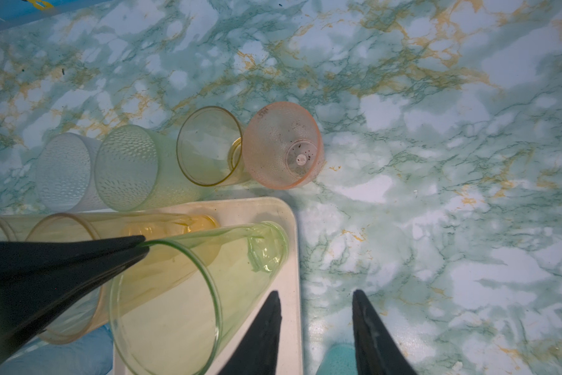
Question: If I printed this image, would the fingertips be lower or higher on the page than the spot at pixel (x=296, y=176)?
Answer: Lower

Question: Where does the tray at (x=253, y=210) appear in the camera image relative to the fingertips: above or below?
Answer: Above

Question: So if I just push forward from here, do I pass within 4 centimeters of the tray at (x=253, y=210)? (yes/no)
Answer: No

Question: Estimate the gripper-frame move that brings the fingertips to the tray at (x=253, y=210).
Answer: 7.4 centimeters to the left, 6.2 centimeters down, 16.5 centimeters forward

